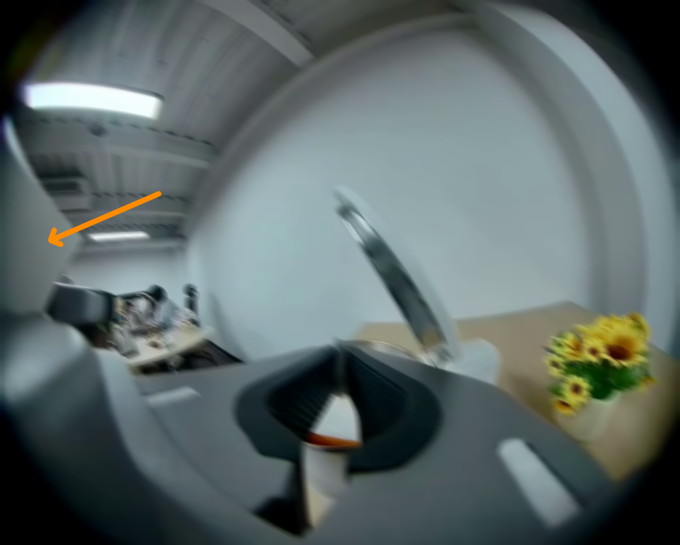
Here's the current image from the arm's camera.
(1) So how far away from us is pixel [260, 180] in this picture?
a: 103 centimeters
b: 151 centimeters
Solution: a: 103 centimeters
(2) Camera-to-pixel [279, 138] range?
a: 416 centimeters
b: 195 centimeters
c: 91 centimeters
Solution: c: 91 centimeters
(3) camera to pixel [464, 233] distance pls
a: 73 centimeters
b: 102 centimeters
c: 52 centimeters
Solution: c: 52 centimeters
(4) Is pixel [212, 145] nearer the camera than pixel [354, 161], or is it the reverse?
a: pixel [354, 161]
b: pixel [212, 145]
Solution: a: pixel [354, 161]
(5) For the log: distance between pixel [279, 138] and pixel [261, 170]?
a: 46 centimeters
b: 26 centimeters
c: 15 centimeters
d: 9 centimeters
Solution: b: 26 centimeters
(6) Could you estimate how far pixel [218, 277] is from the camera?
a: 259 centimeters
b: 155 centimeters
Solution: b: 155 centimeters
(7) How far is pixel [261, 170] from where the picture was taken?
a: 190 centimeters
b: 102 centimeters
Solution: b: 102 centimeters
